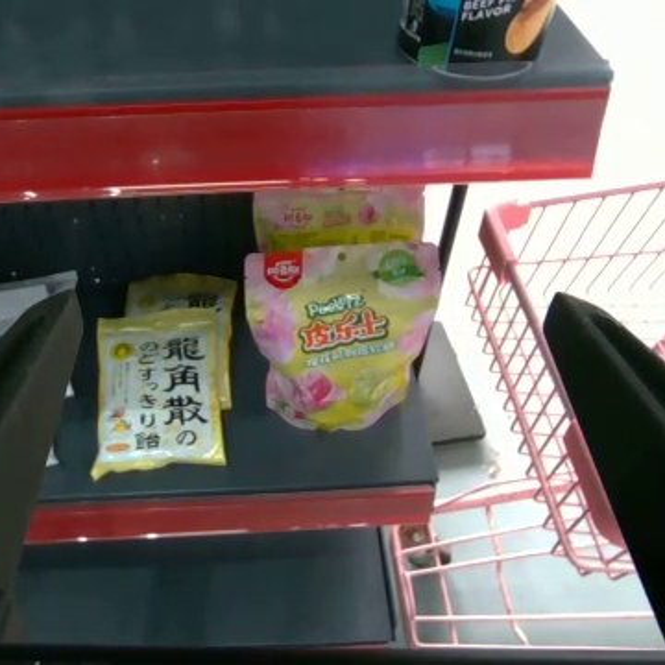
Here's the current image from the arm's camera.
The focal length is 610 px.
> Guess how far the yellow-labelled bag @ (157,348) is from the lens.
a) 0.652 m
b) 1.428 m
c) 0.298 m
a
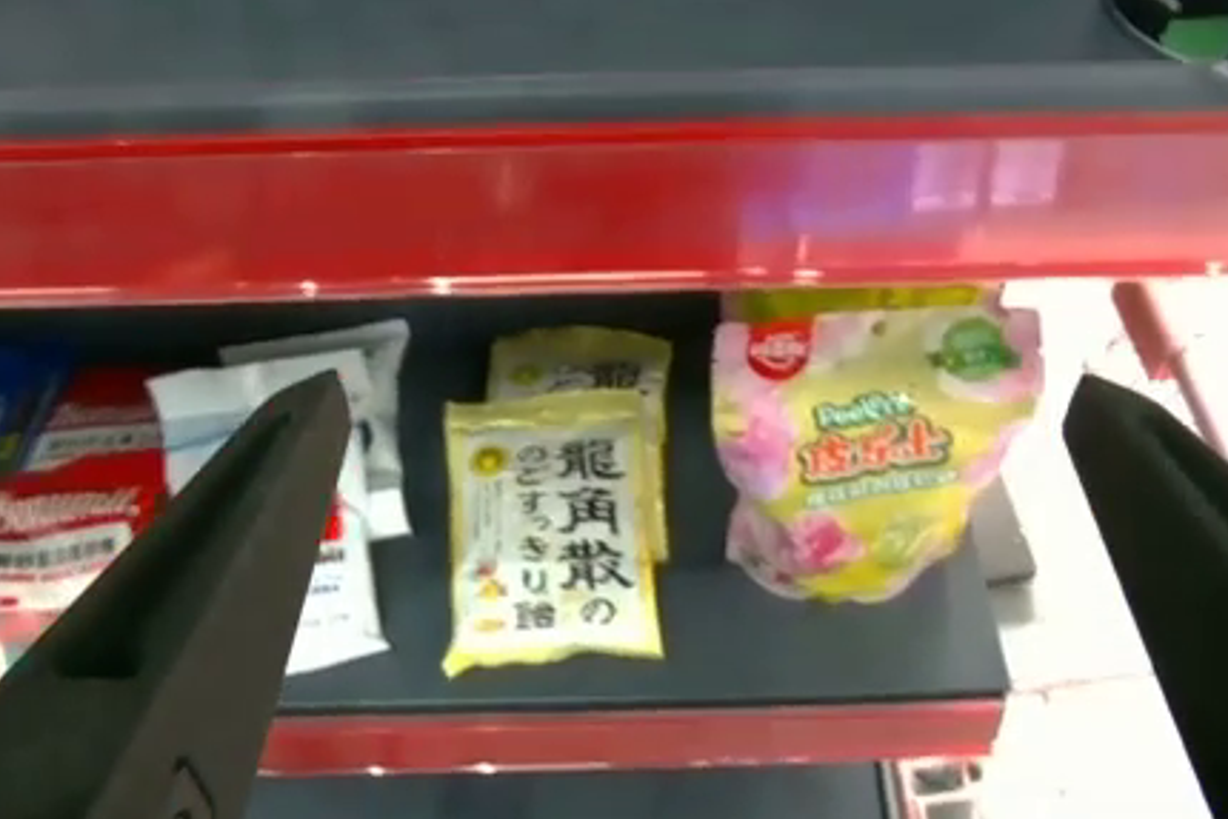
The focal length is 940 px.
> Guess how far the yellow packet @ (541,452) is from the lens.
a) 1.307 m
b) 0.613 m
b
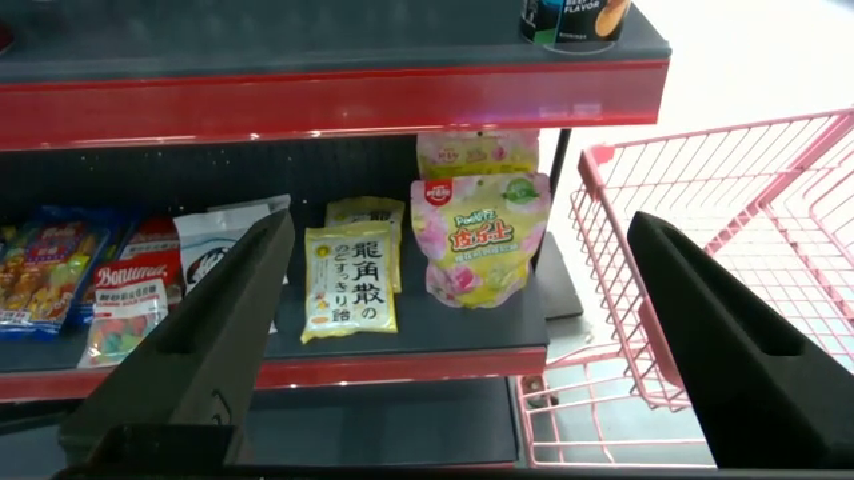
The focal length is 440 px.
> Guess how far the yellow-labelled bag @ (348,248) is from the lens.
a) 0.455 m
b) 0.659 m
b
